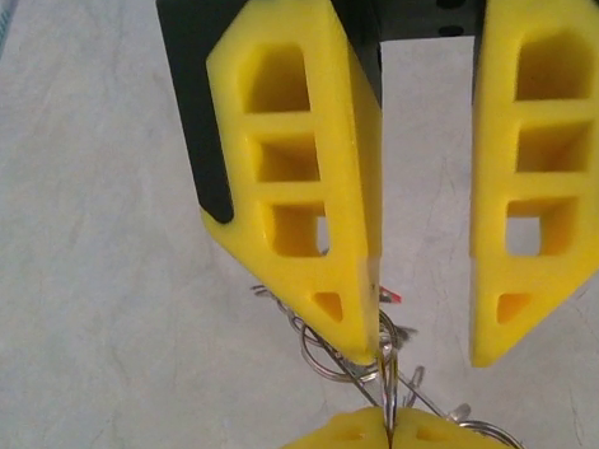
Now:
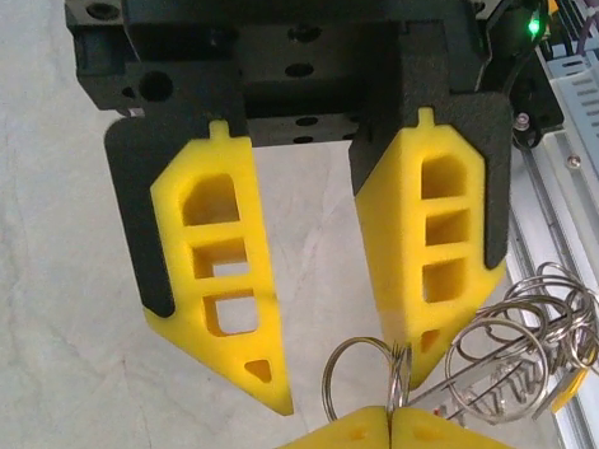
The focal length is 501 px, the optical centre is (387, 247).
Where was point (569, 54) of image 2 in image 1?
out of view
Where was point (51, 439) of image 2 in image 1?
[237, 336]
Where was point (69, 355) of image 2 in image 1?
hidden
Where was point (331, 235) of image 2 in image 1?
hidden
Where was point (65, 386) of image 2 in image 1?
[249, 292]
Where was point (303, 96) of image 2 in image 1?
moved
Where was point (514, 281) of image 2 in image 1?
out of view
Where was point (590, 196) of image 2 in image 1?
out of view
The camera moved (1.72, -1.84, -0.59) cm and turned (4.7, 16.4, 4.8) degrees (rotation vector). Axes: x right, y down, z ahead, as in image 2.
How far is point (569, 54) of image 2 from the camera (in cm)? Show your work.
In image 1: out of view, so can't triangulate
Depth ≈ 42.9 cm
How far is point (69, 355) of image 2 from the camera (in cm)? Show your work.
In image 1: hidden, so can't triangulate
Depth ≈ 35.5 cm
